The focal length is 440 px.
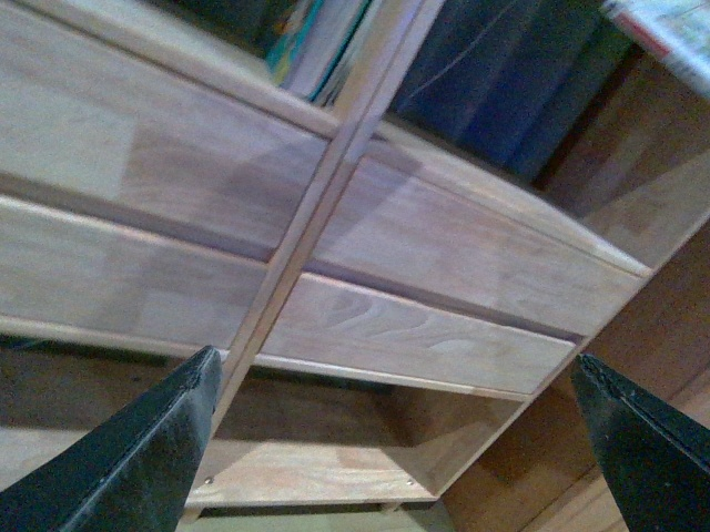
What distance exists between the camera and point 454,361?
695mm

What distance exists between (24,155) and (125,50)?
120 mm

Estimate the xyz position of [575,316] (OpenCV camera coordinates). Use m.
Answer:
(0.359, 0.072, 0.717)

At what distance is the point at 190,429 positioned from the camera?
3.35 inches

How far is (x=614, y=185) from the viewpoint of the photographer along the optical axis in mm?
796

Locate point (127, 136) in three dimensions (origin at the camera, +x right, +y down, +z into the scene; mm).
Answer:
(-189, -112, 365)

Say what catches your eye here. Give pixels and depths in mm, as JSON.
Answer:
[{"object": "drawer fronts", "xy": [444, 256], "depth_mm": 554}]

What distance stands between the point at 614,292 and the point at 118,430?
784 millimetres

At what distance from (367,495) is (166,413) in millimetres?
938

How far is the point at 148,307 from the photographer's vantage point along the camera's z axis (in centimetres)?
46.9

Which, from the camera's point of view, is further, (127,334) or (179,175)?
(127,334)

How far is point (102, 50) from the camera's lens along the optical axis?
326mm

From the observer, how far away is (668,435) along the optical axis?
7.4 centimetres

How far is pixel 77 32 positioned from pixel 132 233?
170 mm

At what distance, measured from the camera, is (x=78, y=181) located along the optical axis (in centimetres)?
37.5

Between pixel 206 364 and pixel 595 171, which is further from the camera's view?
pixel 595 171

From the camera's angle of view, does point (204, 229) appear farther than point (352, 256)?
No

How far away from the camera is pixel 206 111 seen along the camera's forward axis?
14.64 inches
